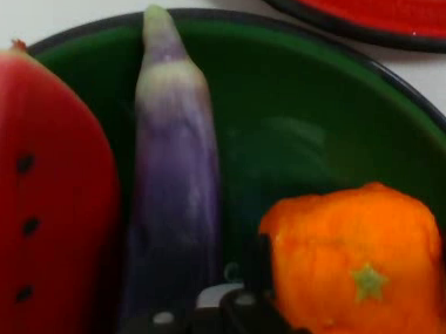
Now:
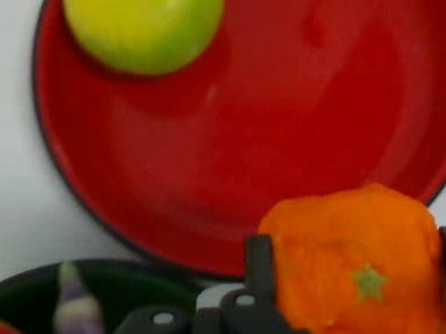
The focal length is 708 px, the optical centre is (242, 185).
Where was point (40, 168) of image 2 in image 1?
out of view
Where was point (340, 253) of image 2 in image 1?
moved
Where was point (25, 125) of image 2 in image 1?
out of view
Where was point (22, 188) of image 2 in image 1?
out of view
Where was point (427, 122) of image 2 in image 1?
out of view
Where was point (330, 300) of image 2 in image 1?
moved
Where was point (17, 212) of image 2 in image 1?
out of view
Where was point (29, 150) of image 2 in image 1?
out of view
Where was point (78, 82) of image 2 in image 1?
out of view
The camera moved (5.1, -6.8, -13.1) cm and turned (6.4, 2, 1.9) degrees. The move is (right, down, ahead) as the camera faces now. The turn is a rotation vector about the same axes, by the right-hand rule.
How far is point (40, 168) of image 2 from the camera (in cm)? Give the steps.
Match in image 1: out of view, so can't triangulate
Depth by eye: about 39.7 cm
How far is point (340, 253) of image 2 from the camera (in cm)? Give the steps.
Match in image 1: it moved, so can't triangulate
Depth by eye: about 18.2 cm
